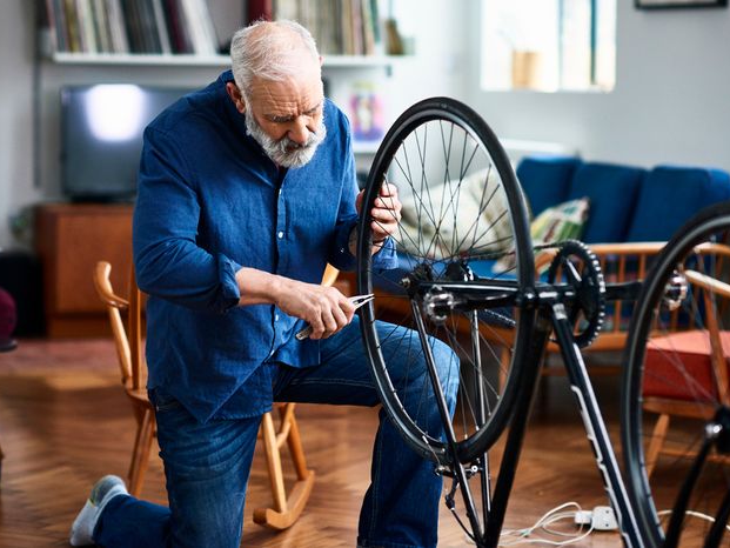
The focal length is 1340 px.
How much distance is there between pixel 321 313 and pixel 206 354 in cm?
38

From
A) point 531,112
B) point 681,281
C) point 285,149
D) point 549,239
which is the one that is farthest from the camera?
point 531,112

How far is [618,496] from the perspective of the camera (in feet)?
5.95

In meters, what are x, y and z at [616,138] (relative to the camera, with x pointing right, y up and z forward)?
(1.09, 0.59, 5.84)

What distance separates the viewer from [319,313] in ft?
7.23

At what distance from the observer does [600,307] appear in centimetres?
189

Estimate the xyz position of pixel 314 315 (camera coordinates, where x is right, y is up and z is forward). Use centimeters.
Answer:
(-8, -7, 220)

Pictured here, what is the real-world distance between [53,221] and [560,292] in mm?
4759

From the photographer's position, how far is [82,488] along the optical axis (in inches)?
146

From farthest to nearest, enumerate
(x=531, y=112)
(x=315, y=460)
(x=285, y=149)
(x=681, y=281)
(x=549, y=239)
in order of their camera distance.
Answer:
1. (x=531, y=112)
2. (x=549, y=239)
3. (x=315, y=460)
4. (x=285, y=149)
5. (x=681, y=281)

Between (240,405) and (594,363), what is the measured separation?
3151 mm

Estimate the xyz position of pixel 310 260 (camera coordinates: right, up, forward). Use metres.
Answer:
(-0.11, 0.03, 2.61)

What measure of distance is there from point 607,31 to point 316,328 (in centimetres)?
435

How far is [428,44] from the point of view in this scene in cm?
728

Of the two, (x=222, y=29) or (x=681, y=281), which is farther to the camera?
(x=222, y=29)

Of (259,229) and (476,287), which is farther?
(259,229)

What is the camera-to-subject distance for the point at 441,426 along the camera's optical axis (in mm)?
2549

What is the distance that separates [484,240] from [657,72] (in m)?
0.99

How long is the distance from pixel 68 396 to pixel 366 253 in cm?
284

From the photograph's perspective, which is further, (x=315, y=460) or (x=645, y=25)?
(x=645, y=25)

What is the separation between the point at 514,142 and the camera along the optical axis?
6.60m

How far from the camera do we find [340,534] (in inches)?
131

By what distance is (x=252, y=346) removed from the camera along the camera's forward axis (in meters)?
2.51
